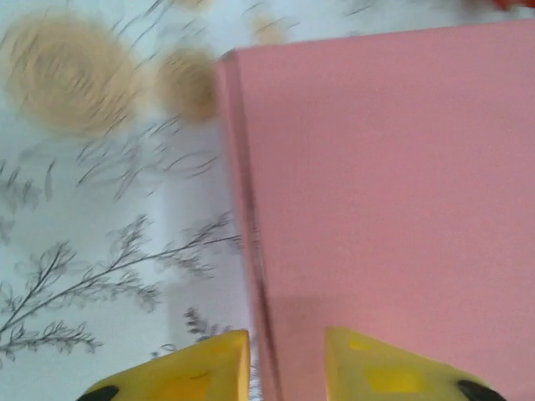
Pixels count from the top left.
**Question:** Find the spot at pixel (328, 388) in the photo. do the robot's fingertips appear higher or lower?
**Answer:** higher

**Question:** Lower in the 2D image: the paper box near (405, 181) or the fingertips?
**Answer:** the fingertips

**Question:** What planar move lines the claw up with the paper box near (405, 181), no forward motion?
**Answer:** 4.4 centimetres right and 2.7 centimetres up

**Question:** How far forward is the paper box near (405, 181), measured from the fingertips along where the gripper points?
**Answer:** 5.5 centimetres

